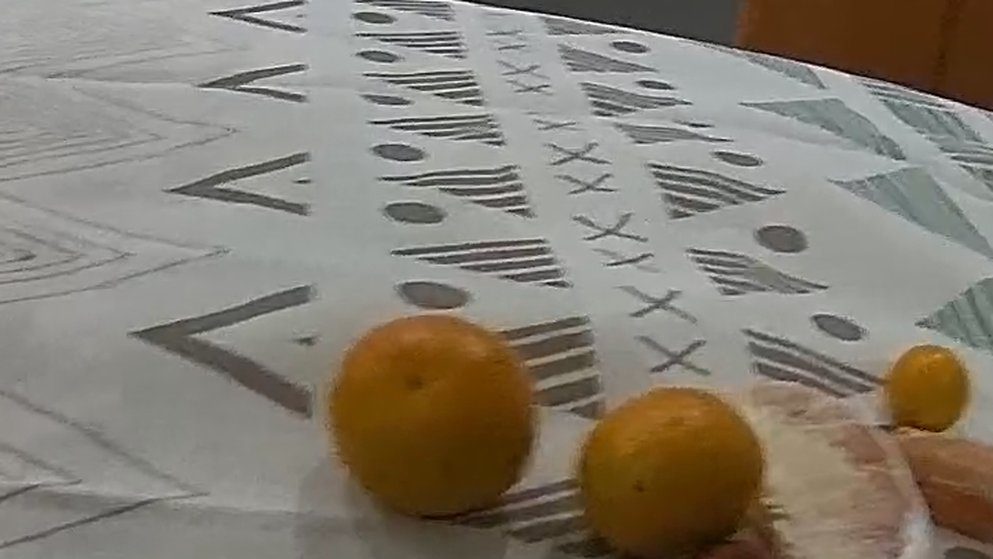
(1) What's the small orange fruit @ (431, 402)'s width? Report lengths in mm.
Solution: Approximately 41 mm.
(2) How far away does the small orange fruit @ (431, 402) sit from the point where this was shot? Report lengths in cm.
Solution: It's 19.6 cm away.
